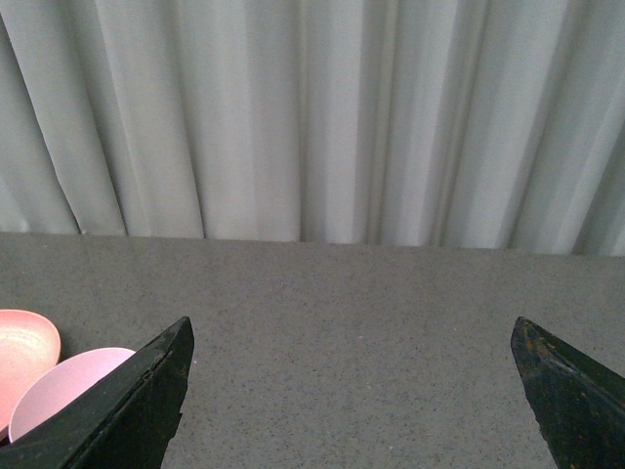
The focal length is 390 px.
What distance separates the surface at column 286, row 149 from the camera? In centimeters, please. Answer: 62.4 cm
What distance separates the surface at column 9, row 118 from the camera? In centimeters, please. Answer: 59.6 cm
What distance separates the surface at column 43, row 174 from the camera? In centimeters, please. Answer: 64.7 cm
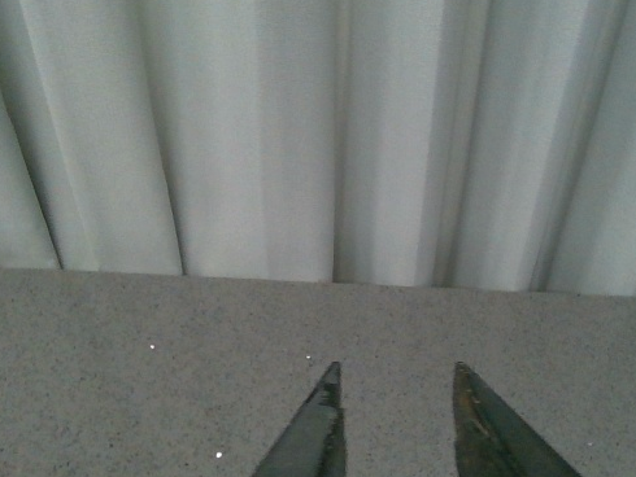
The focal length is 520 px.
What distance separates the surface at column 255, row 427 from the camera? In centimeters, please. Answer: 42.0 cm
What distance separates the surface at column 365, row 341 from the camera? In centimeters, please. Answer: 50.6 cm
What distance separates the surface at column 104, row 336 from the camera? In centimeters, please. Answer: 51.9 cm
